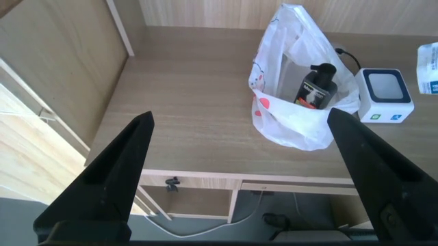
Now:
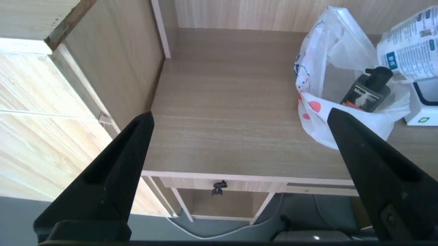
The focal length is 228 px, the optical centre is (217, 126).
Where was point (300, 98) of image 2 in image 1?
[254, 95]
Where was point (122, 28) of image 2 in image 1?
[66, 25]
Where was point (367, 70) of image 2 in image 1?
[312, 67]
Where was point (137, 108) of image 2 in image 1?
[93, 105]
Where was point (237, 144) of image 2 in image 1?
[189, 141]
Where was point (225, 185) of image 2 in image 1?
[177, 182]
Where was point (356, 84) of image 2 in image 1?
[305, 81]
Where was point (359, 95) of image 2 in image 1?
[308, 92]
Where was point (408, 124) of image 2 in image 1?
[361, 120]
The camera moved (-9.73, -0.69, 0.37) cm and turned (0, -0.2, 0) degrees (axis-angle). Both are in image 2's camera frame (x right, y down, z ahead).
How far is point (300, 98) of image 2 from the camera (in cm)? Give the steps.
Match in image 1: (254, 95)
Lens distortion: small
With the camera's turn undone = (254, 95) rotated by (0, 0.2, 0) degrees = (255, 95)
Disparity in x = 255 − 300 = -45 px
Pixels from centre = 255 − 217 = 38 px
Depth = (focal length × move right − pixels from centre × move ahead) ÷ disparity = (228 × (-9.73) − 38 × 0.37) ÷ (-45) = (-2218.44 − 14.06) ÷ (-45) = -2232.5 ÷ (-45) = 49.6 cm
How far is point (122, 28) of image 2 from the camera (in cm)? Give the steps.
Match in image 1: (66, 25)
Lens distortion: small
With the camera's turn undone = (66, 25) rotated by (0, 0.2, 0) degrees = (67, 25)
Disparity in x = 67 − 122 = -55 px
Pixels from centre = 67 − 217 = -150 px
Depth = (focal length × move right − pixels from centre × move ahead) ÷ disparity = (228 × (-9.73) − (-150) × 0.37) ÷ (-55) = (-2218.44 − (-55.5)) ÷ (-55) = -2162.94 ÷ (-55) = 39.3 cm
